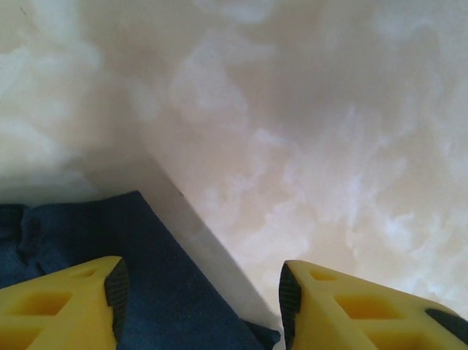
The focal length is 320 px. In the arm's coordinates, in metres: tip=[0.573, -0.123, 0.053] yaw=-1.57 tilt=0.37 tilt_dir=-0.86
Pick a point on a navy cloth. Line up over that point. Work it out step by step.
Navy cloth: pixel (1, 246)
Going straight down, the gripper lands at: (180, 229)
Gap right in the image ≈ -0.059 m
Gap up in the image ≈ 0.005 m (as if seen from straight overhead; perspective puts the point's pixel below the landing spot)
Image right, in the arm's axes = (cos(yaw), sin(yaw)) = (cos(-1.57), sin(-1.57)) = (0.001, -1.000)
Image up, in the arm's axes = (-sin(yaw), cos(yaw)) = (1.000, 0.001)
Move = gap right × image right + gap up × image up = -0.059 × (0.001, -1.000) + 0.005 × (1.000, 0.001) = (0.005, 0.059) m
Goal = tip + move = (0.573, -0.123) + (0.005, 0.059) = (0.578, -0.064) m
Distance to move = √(0.005² + 0.059²) = 0.059 m
Already lined up (within 0.02 m)? 0.059 ≥ 0.02, so no
